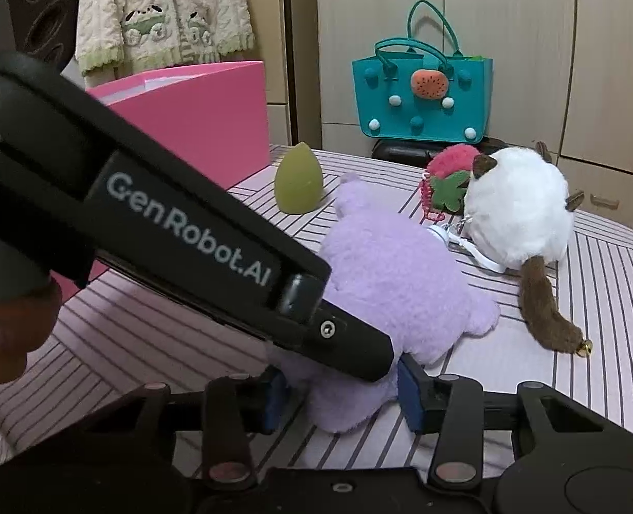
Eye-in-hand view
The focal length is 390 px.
Please report the distance between the lens and the surface at (483, 271).
A. 132 mm
B. 222 mm
C. 375 mm
D. 78 mm
Answer: B. 222 mm
Please report the distance between the lens and the surface at (212, 134).
A. 484 mm
B. 299 mm
C. 184 mm
D. 786 mm
Answer: B. 299 mm
Please report the distance between the lens and the surface at (212, 367).
A. 106 mm
B. 169 mm
Answer: B. 169 mm
Please report the distance between the lens and the surface at (517, 22).
A. 721 mm
B. 1443 mm
Answer: A. 721 mm
Please report the distance between the lens and the surface at (247, 353).
A. 54 mm
B. 98 mm
C. 177 mm
Answer: C. 177 mm
Please report the distance between the lens and the surface at (358, 403).
A. 81 mm
B. 130 mm
C. 51 mm
Answer: B. 130 mm
